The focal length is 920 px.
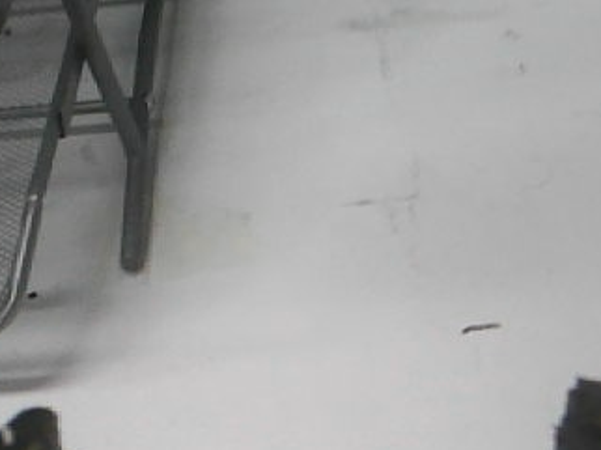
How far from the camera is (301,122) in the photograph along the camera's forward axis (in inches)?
17.79

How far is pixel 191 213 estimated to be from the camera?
430 millimetres

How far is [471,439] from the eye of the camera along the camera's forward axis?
0.34 metres

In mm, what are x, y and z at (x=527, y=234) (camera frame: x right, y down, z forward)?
(96, 4, 392)

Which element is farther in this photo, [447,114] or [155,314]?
[447,114]

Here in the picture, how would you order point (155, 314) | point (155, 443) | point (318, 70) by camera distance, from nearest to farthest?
1. point (155, 443)
2. point (155, 314)
3. point (318, 70)

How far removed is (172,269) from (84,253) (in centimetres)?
4.5

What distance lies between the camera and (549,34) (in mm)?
456

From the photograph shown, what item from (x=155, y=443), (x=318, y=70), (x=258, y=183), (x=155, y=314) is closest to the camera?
(x=155, y=443)

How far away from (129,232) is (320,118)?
10.9 centimetres

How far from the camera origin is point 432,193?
1.357 ft

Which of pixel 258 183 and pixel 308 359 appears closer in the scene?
pixel 308 359

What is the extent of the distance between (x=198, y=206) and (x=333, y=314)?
3.56 inches

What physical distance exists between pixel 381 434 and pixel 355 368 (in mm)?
30

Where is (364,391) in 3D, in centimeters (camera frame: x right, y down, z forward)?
(2.5, 6.5, 36.3)

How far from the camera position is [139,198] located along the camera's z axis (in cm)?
42.7

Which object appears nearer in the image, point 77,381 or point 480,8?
point 77,381

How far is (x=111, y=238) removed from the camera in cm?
43.0

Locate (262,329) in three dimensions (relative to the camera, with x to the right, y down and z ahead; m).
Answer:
(-0.016, 0.044, 0.388)

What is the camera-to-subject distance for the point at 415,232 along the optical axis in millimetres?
403

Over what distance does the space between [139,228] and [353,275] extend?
103 mm

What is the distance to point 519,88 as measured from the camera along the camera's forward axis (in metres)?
0.44
